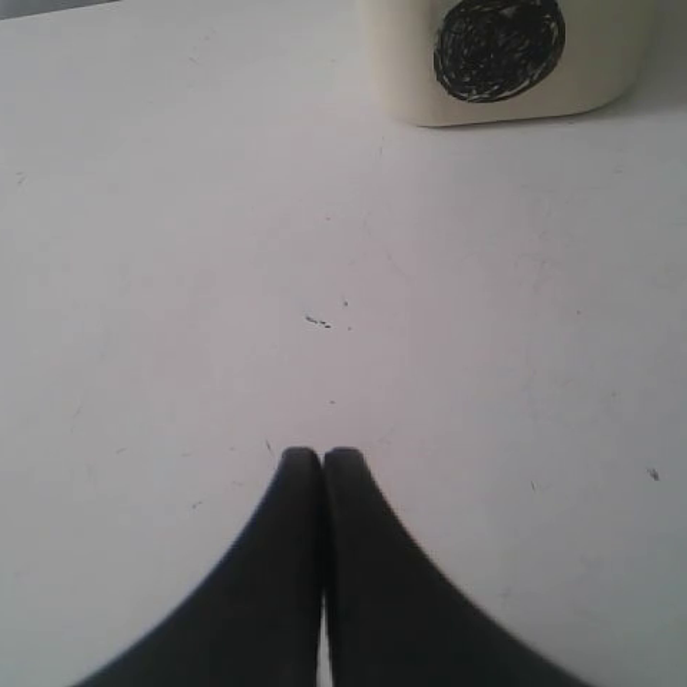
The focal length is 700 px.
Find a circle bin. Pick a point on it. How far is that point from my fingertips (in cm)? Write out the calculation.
Where the fingertips would meet: pixel (320, 499), depth ≈ 12.0 cm
Circle bin: pixel (500, 57), depth ≈ 36.0 cm
Forward = object depth − fingertip depth = 36.0 − 12.0 = 24.0 cm
Right of the fingertips ≈ 9.4 cm
Down from the fingertips ≈ -16.1 cm
Distance = √(forward² + right² + down²) = √(24.0² + 9.4² + (-16.1)²) = 30.4 cm
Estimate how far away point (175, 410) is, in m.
0.294
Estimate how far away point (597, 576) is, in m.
0.217
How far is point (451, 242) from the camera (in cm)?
34.2
